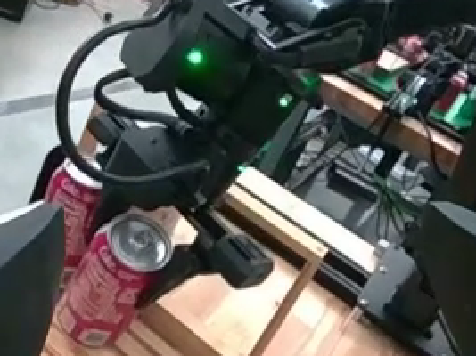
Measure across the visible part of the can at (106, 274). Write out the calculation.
Physical span ~ 5.7 cm
Opposite edges: (82, 259), (139, 295)
Span in pixels = sqrt((139 - 82)**2 + (295 - 259)**2) = 67 px
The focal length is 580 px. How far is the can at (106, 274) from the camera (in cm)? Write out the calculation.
Distance from the camera = focal length * physical span / span in pixels = 580 * 5.7 / 67 = 49.3 cm
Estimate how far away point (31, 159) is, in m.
2.32
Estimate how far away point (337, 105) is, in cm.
175.1
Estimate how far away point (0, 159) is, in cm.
223.2
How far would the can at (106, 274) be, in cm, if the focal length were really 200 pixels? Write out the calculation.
Distance from the camera = focal length * physical span / span in pixels = 200 * 5.7 / 67 = 17.0 cm
